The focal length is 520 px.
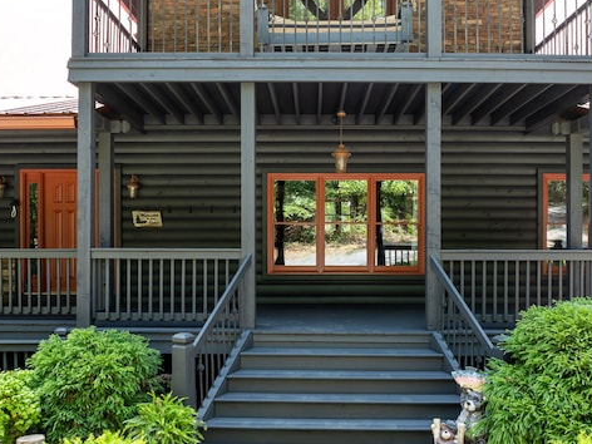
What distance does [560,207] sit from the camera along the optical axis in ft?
27.1

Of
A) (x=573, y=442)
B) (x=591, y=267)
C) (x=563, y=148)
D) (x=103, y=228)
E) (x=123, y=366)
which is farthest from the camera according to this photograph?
(x=563, y=148)

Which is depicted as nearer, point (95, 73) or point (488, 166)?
point (95, 73)

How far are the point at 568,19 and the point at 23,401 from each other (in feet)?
23.4

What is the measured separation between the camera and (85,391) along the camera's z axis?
4.28 meters

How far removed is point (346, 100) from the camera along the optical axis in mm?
7079

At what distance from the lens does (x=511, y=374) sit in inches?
155

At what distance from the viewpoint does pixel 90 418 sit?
4262mm

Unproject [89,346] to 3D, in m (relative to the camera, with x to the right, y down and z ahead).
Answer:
(-1.80, 1.10, 4.61)

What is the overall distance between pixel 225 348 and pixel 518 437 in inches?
109

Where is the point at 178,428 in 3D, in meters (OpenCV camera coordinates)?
(-0.91, 1.62, 4.05)

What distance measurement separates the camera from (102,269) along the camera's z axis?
6.48 m

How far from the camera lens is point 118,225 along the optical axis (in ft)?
27.3

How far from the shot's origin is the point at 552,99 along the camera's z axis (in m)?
6.35

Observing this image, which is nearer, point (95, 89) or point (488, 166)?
point (95, 89)

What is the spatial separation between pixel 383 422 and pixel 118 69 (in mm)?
4475

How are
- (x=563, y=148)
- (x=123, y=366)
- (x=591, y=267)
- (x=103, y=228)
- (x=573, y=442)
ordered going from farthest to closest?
(x=563, y=148) → (x=103, y=228) → (x=591, y=267) → (x=123, y=366) → (x=573, y=442)

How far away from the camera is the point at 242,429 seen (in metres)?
4.46

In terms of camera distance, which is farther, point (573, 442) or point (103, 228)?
point (103, 228)

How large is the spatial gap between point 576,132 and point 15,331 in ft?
24.2

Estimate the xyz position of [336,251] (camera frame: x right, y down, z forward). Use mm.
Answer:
(651, 469, 8159)

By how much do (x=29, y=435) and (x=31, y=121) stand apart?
3.81 metres

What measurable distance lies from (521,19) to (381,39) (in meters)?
2.81
